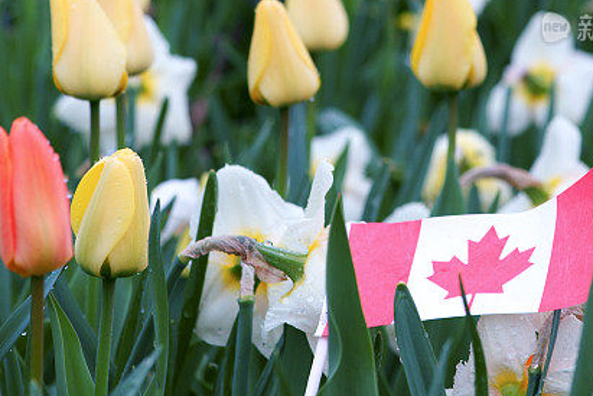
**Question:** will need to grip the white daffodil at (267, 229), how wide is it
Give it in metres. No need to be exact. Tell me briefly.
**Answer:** Somewhere near 0.08 m.

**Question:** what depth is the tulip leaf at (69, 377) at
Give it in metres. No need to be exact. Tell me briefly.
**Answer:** 0.86 m.

